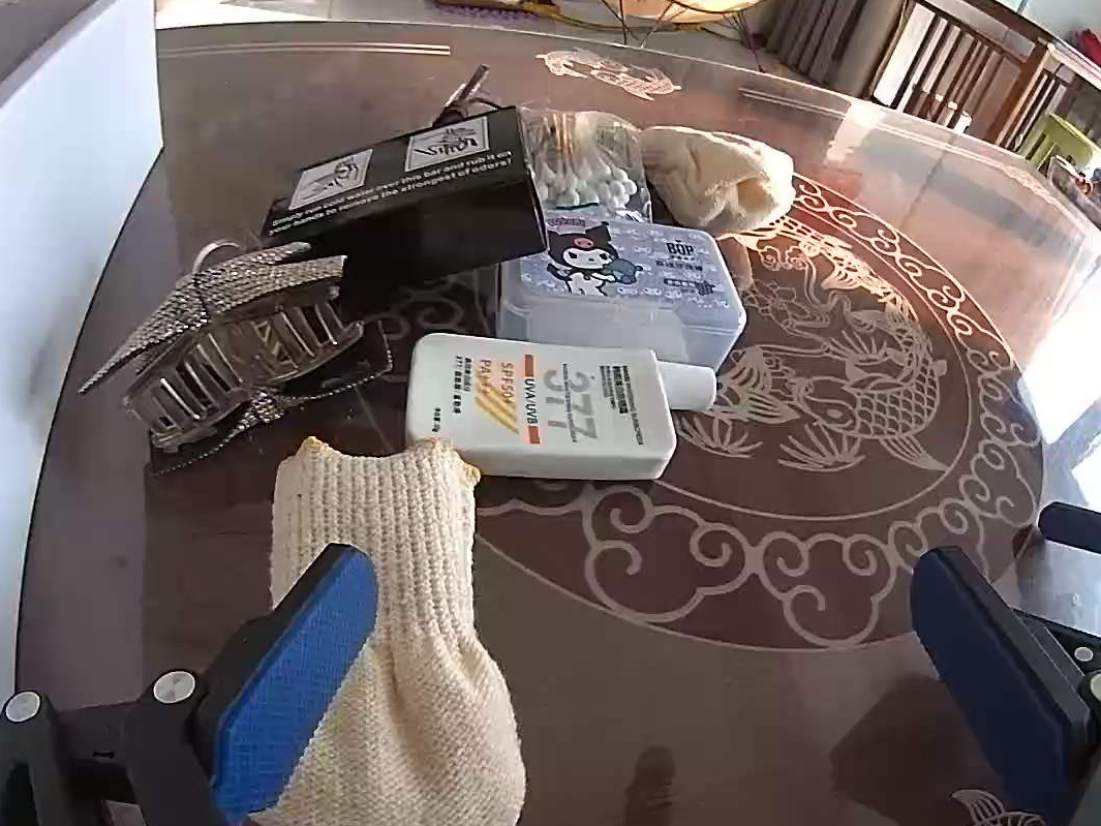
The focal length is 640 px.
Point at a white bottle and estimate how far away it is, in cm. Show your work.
Pixel: (542, 411)
Endpoints: (406, 399), (671, 420)
Size in pixels = √((671 − 406)² + (420 − 399)²) = 266 px
Physical size ≈ 8.2 cm
Depth = focal length × physical size ÷ size in pixels = 640 × 8.2 ÷ 266 = 19.7 cm
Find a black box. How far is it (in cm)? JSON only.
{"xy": [414, 193], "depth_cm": 18.4}
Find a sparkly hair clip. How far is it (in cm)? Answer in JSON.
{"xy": [233, 339], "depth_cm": 15.0}
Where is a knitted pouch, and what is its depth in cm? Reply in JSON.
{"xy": [393, 641], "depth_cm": 12.2}
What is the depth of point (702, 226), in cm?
29.5
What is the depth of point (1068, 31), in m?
2.284
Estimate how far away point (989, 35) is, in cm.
189.2
